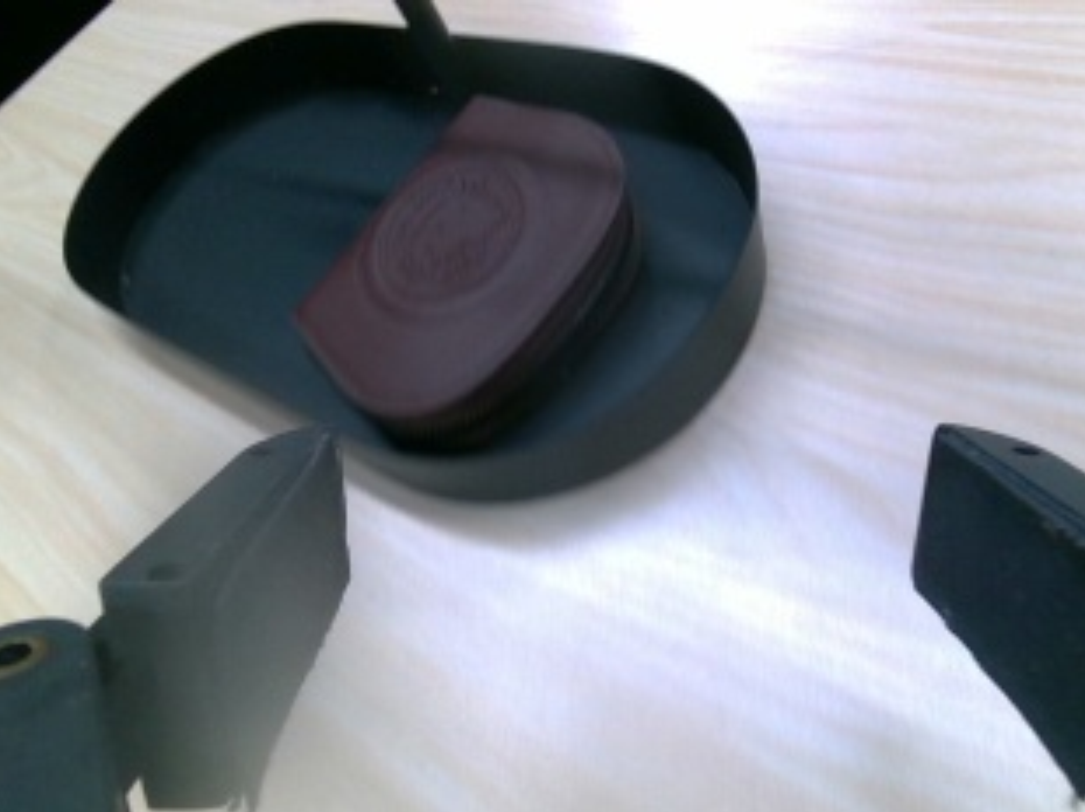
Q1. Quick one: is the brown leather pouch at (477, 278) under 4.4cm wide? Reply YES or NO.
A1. NO

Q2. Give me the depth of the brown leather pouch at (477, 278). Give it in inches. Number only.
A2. 8.5

